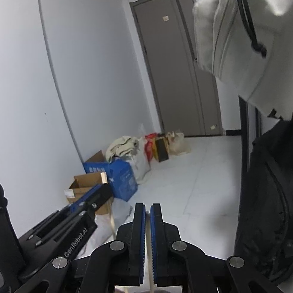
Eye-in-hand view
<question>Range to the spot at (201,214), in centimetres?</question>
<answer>about 110.8cm</answer>
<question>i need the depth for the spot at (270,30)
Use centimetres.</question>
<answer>about 11.5cm</answer>
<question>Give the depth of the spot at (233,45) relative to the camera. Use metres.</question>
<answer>about 0.147m</answer>
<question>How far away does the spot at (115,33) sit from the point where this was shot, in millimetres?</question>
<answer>about 1822mm</answer>
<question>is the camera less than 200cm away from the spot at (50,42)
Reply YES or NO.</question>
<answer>YES</answer>
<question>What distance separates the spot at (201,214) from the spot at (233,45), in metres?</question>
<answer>about 1.133m</answer>
